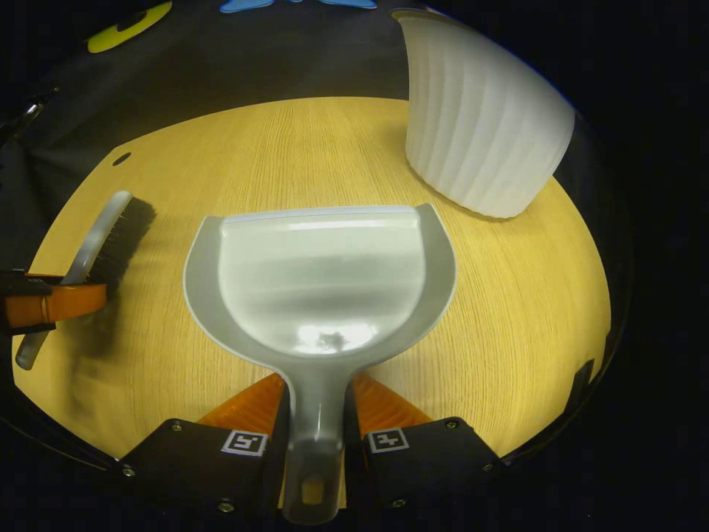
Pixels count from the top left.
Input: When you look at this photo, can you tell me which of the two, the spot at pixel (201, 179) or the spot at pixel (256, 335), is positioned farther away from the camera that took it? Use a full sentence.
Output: Looking at the spot at pixel (201, 179) and the spot at pixel (256, 335), the one further back is the spot at pixel (201, 179).
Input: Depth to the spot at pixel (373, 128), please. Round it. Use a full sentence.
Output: By my estimate, the spot at pixel (373, 128) is 12 inches from the camera.
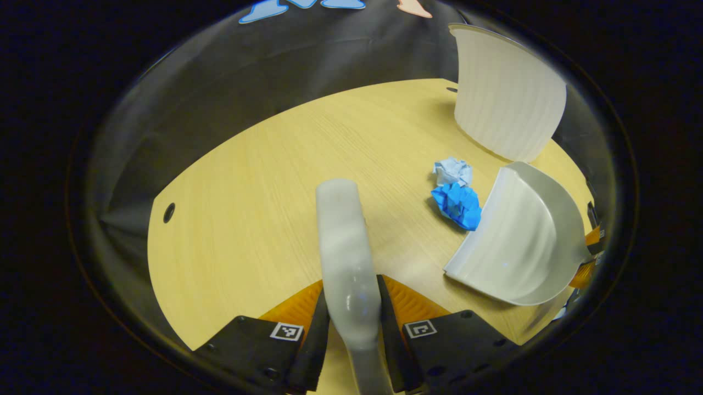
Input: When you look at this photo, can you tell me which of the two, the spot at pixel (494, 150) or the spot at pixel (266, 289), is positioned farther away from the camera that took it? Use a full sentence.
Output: Looking at the spot at pixel (494, 150) and the spot at pixel (266, 289), the one further back is the spot at pixel (494, 150).
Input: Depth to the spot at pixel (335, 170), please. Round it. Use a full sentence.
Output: By my estimate, the spot at pixel (335, 170) is 9 inches from the camera.
